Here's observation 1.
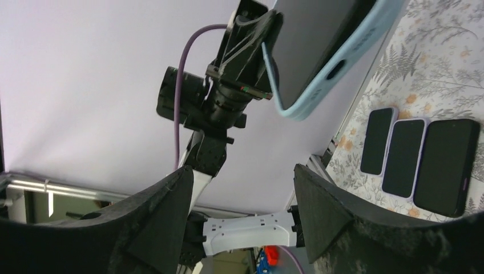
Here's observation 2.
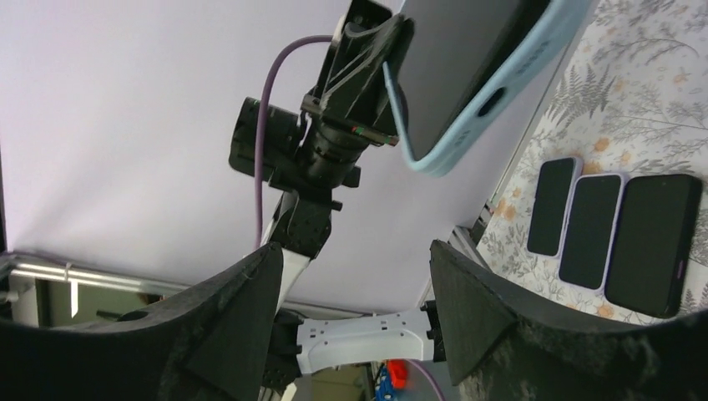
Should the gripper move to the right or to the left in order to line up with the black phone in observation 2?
Right
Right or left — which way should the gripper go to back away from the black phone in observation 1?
Left
